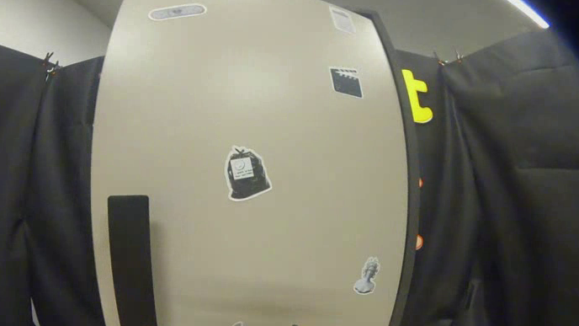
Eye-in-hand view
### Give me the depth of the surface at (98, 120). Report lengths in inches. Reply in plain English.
About 9.6 inches from the camera.

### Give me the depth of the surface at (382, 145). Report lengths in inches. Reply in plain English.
About 13.0 inches from the camera.

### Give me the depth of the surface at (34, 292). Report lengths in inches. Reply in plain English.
About 22.9 inches from the camera.

